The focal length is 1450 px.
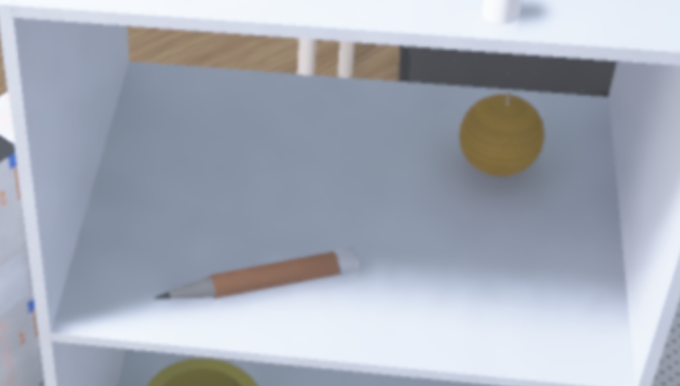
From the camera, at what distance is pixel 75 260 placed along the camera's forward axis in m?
1.006

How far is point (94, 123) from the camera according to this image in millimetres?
1052

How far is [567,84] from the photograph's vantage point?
1.580m

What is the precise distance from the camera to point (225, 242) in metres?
1.028

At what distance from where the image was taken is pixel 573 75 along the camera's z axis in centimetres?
157.5

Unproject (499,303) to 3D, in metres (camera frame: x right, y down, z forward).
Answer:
(0.108, 0.075, 0.999)

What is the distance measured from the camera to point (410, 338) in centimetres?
97.0

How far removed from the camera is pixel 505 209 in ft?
3.515

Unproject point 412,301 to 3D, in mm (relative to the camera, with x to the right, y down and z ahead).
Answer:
(49, 74, 996)

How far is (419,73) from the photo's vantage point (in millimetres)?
1521

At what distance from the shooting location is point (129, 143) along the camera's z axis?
1.105 metres
